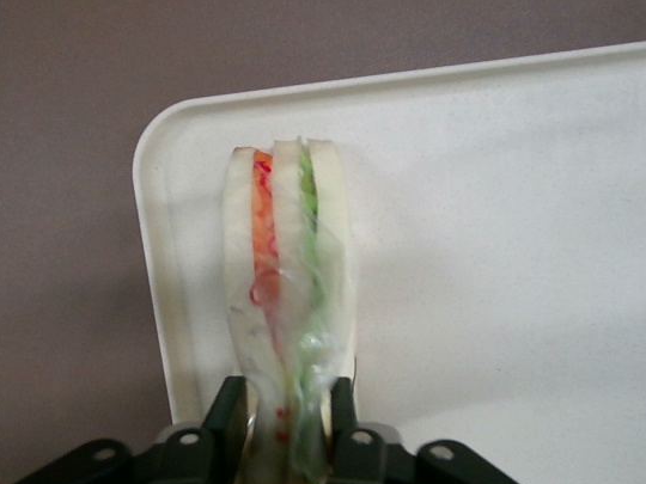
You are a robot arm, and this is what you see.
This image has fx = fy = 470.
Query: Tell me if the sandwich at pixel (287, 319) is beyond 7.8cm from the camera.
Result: Yes.
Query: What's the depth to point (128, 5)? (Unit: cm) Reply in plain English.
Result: In this image, the depth of point (128, 5) is roughly 22.3cm.
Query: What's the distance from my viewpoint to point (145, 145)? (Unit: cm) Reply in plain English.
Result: The estimated depth of point (145, 145) from the camera is 22.0cm.
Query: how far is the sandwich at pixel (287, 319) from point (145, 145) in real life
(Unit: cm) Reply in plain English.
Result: The direct distance between point (145, 145) and the sandwich at pixel (287, 319) works out to 12.5cm.
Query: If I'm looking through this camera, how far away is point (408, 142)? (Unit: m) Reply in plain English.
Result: The depth of point (408, 142) is 0.218m.
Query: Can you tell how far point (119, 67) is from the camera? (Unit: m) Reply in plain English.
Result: The depth of point (119, 67) is 0.226m.
